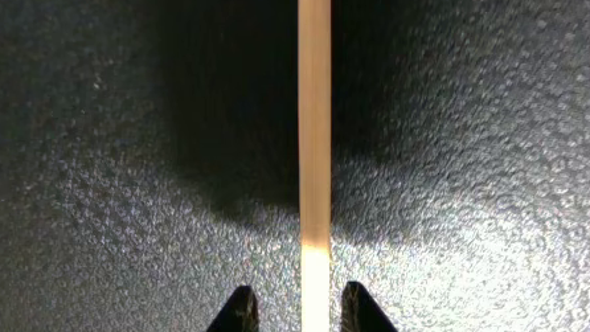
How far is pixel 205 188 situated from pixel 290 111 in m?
0.032

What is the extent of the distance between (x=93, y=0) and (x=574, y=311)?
0.467 ft

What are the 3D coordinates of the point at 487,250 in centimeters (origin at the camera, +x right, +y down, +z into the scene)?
(4.8, 2.1, 10.5)

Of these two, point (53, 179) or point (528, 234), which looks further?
point (53, 179)

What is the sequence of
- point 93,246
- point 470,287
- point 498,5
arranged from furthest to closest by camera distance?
point 93,246 → point 470,287 → point 498,5

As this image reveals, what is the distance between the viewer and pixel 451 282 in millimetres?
110

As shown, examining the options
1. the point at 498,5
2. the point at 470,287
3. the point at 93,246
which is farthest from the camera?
the point at 93,246

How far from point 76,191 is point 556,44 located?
0.127 metres

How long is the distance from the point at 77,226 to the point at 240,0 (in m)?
0.082

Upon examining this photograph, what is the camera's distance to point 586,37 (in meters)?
0.087

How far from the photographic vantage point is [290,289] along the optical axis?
12.1 cm

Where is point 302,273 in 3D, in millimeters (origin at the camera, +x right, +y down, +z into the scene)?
(2, 29, 116)

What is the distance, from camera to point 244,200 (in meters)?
0.115

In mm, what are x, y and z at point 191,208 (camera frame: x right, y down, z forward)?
(-28, 12, 118)

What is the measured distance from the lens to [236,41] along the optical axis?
101 millimetres

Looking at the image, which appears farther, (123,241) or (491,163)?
(123,241)

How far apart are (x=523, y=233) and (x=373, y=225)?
0.036m

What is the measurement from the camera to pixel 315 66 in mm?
98

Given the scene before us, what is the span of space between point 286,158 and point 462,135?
0.042 metres

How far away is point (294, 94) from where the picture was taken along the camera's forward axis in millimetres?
103

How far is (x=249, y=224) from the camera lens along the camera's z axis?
0.383ft

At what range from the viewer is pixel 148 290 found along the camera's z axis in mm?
131
